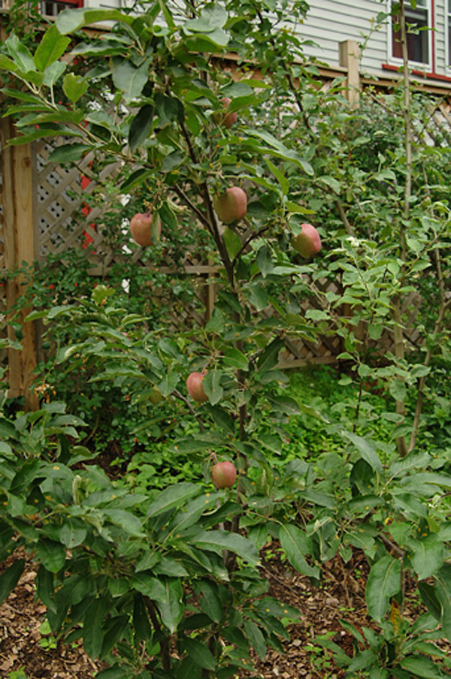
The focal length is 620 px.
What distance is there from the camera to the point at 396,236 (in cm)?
262

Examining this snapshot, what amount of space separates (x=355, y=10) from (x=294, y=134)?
687cm

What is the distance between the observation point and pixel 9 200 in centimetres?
388

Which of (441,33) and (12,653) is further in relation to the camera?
(441,33)

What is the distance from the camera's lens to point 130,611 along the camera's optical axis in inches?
49.5

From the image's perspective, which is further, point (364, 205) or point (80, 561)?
point (364, 205)

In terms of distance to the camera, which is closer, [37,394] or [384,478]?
[384,478]

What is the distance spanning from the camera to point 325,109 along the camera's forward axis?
9.38ft

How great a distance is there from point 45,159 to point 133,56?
374 centimetres

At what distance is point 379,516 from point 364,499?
9 cm

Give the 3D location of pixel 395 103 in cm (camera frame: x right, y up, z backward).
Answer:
(81, 113, -296)

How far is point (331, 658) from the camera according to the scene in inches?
88.9

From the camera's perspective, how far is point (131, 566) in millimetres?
1167

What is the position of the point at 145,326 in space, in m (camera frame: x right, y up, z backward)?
(-0.52, 0.08, -3.99)

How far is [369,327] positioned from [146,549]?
4.60ft

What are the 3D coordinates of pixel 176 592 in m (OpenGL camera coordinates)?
(-0.08, -0.41, -1.00)

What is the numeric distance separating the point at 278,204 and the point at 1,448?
70 centimetres

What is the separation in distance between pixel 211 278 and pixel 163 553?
0.71 meters

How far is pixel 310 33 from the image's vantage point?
7.99 m

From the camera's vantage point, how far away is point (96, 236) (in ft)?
13.5

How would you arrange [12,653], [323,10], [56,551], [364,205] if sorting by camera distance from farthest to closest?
1. [323,10]
2. [364,205]
3. [12,653]
4. [56,551]

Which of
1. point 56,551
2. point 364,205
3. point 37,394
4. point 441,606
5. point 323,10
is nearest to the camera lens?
point 56,551

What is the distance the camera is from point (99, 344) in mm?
1318
